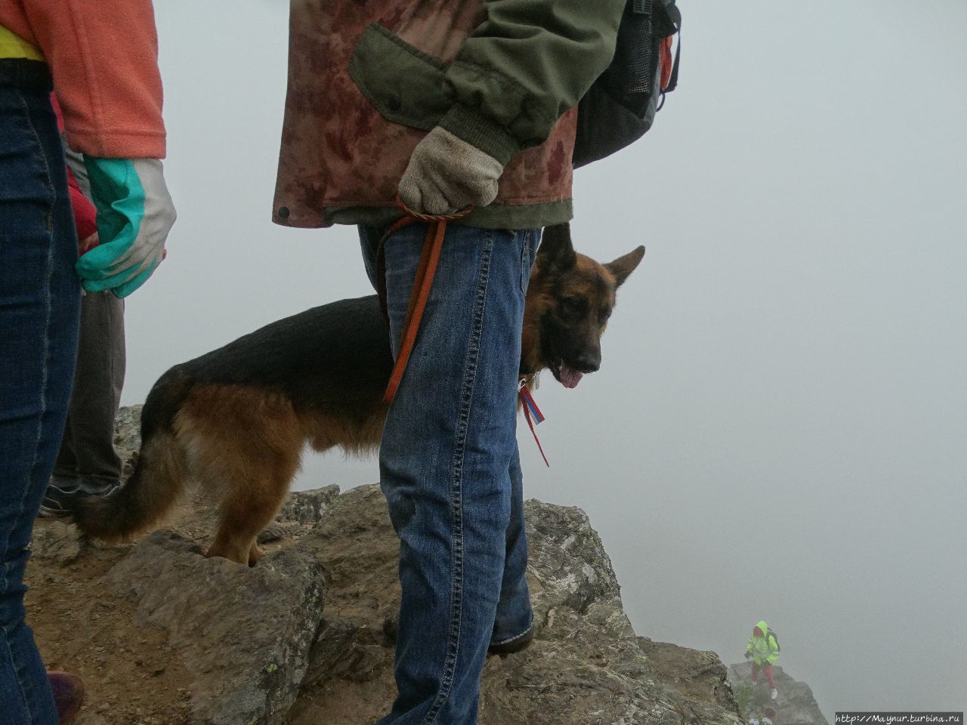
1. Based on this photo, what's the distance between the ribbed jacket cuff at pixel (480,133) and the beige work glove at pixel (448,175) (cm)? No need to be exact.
About 5 centimetres apart.
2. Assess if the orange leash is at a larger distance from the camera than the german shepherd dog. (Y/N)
N
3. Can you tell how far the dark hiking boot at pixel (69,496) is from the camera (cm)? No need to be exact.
Looks like 200 centimetres.
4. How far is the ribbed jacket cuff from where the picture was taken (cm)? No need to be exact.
It's roughly 113 centimetres from the lens.
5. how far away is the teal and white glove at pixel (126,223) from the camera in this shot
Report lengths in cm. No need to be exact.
The teal and white glove at pixel (126,223) sits about 107 centimetres away.
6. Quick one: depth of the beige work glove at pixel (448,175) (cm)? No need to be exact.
Somewhere near 113 centimetres.
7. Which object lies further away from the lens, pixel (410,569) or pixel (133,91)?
My answer is pixel (410,569).
